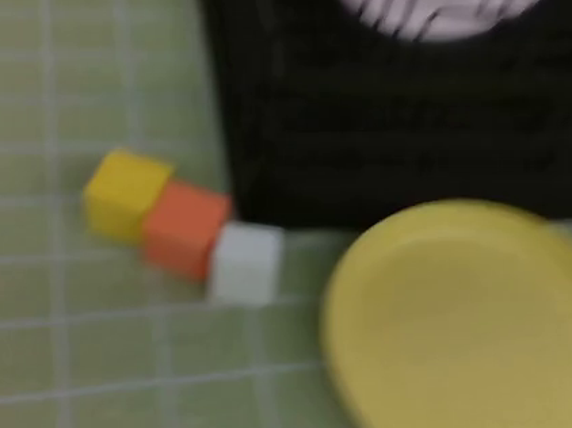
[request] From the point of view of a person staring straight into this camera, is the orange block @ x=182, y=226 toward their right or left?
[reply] right
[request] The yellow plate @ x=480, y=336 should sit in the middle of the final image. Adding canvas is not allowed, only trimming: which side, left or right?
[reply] left
